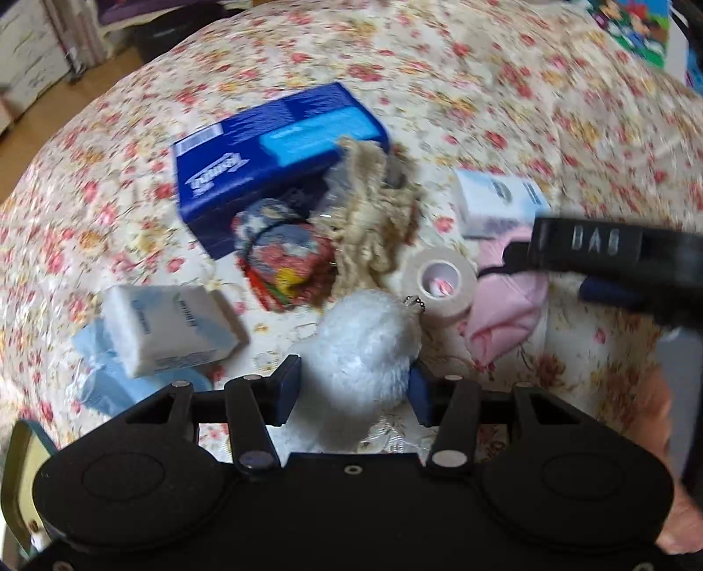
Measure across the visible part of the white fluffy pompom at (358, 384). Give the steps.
Actual span ≈ 4.3 cm
Opposite edges: (302, 365), (402, 399)
Span in the image = sqrt((402 - 302)^2 + (399 - 365)^2) = 106 px
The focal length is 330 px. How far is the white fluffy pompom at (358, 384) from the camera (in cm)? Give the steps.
Distance = focal length * actual span / span in the image = 330 * 4.3 / 106 = 13.4 cm
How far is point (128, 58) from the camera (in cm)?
122.4
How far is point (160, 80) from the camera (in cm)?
35.2
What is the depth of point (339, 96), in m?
0.22
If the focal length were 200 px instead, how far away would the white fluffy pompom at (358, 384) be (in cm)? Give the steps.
Distance = focal length * actual span / span in the image = 200 * 4.3 / 106 = 8.1 cm
